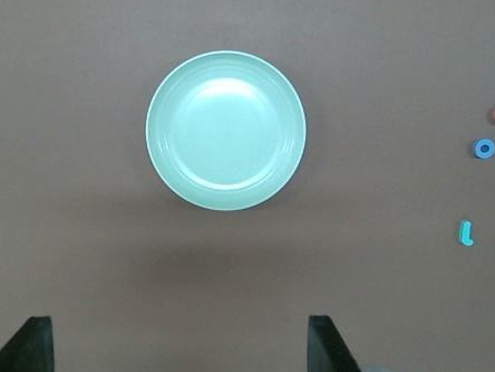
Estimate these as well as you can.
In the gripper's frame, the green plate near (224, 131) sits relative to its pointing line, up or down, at 6.6 cm up.
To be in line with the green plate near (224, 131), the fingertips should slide 3.0 cm to the right.
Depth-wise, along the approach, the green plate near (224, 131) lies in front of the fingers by 39.7 cm.
